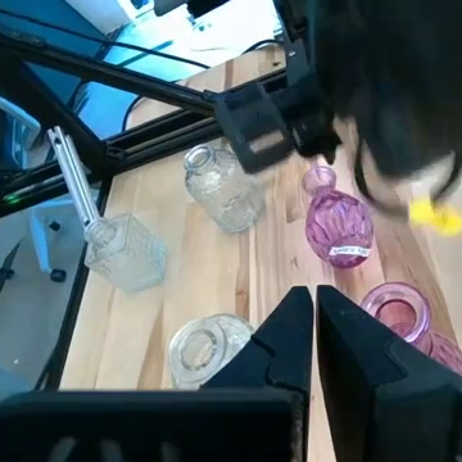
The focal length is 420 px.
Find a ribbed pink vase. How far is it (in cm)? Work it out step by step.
Position in the image: (338, 218)
Edges: (307, 218), (369, 214)
Apparent span = sqrt((369 - 307)^2 + (218 - 214)^2) = 62 px
Actual span ≈ 5.3 cm
Depth = focal length * actual span / apparent span = 420 * 5.3 / 62 = 35.9 cm
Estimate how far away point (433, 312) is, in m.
0.337
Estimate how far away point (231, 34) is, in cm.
237.4
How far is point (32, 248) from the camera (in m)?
2.055
